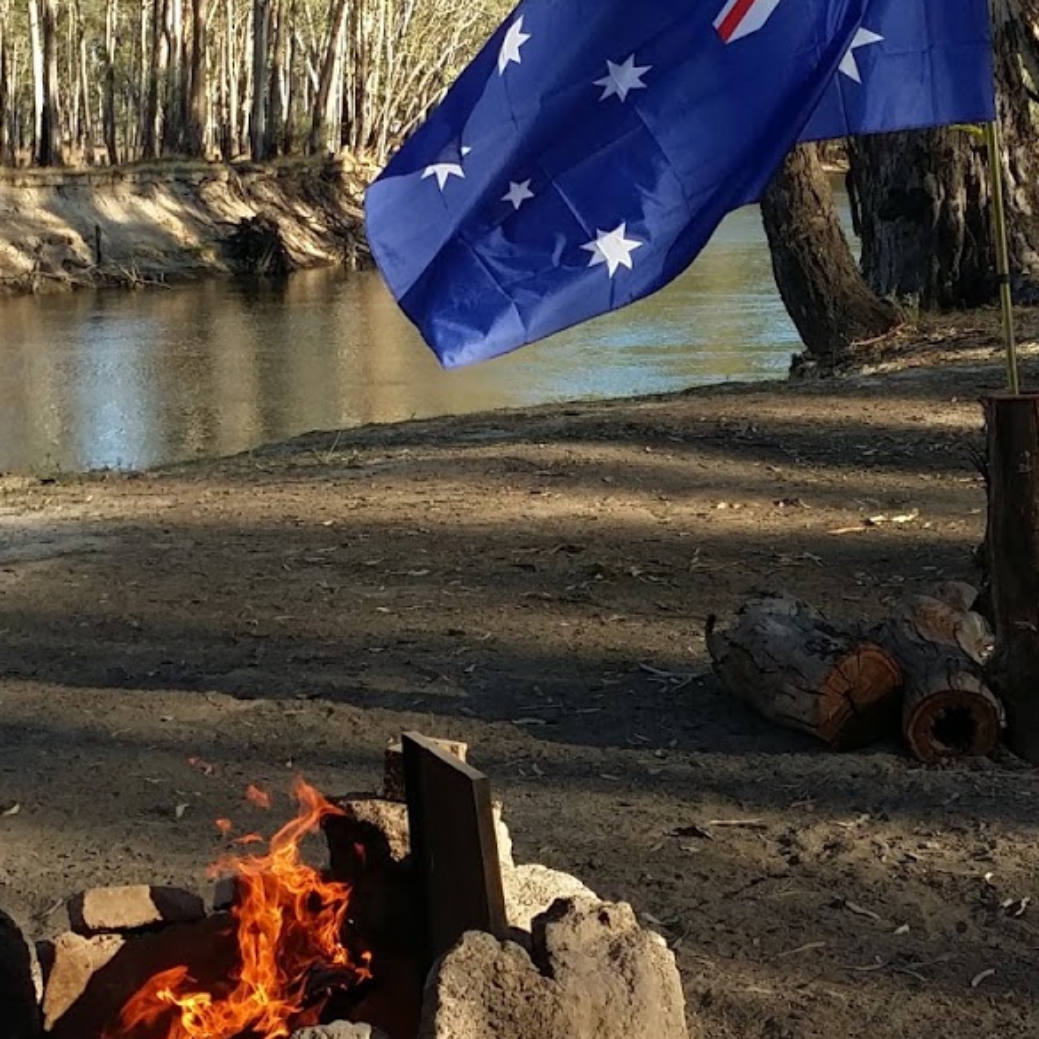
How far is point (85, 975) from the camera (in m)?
3.188
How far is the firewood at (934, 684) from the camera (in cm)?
478.5
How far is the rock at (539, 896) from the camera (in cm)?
338.7
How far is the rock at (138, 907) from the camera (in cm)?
326.8
